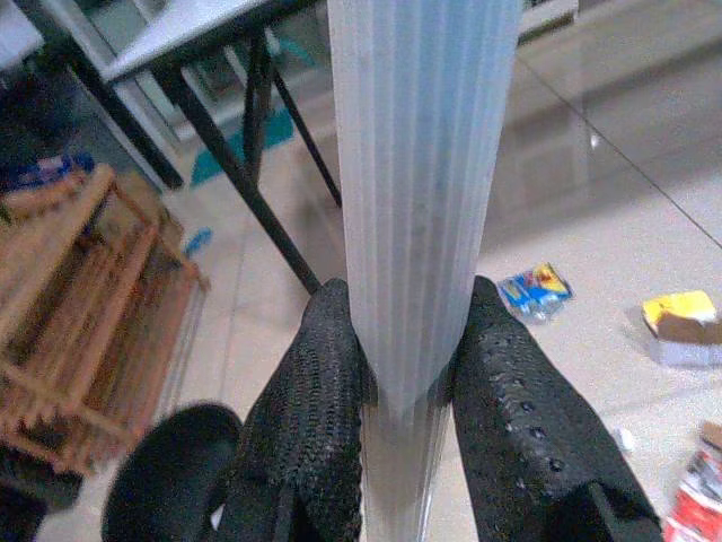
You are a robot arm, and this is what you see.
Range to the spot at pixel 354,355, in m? 0.075
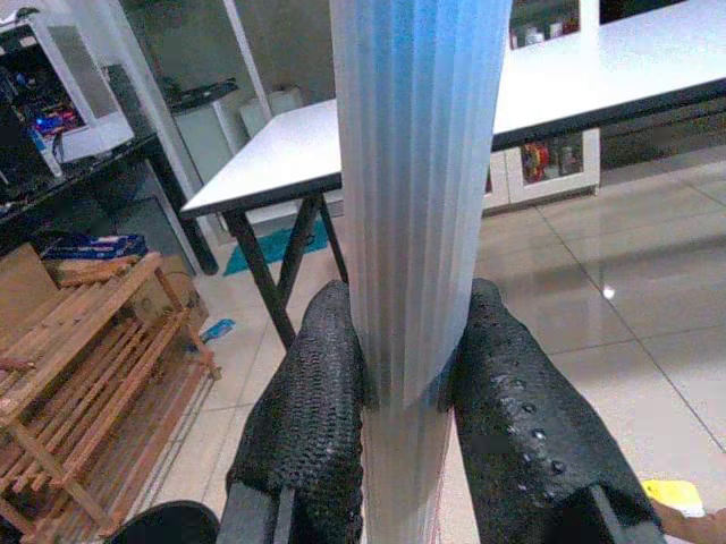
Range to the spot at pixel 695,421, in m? 0.935
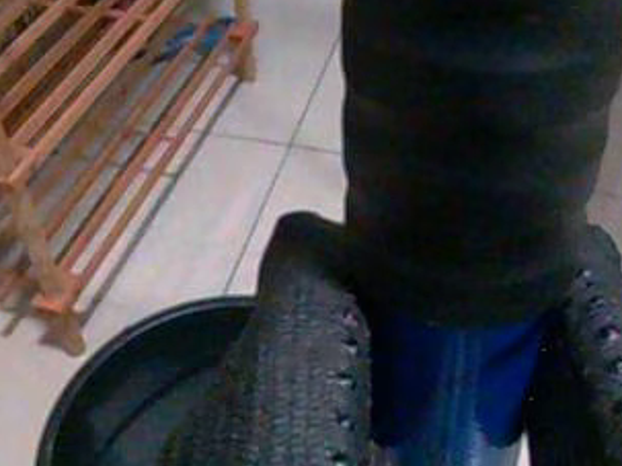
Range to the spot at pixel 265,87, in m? 1.301
